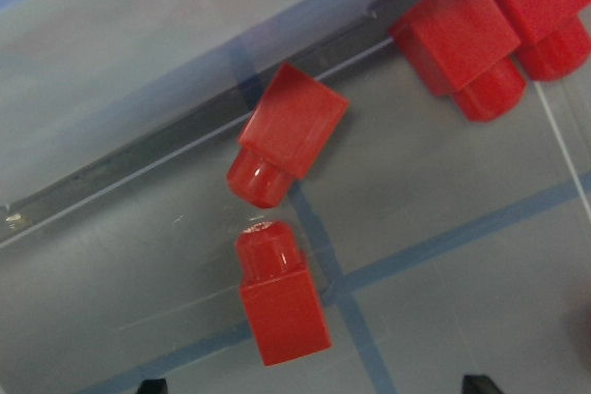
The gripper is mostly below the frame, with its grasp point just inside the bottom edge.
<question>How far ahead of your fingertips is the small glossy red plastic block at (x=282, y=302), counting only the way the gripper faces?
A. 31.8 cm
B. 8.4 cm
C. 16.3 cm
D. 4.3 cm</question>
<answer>D.</answer>
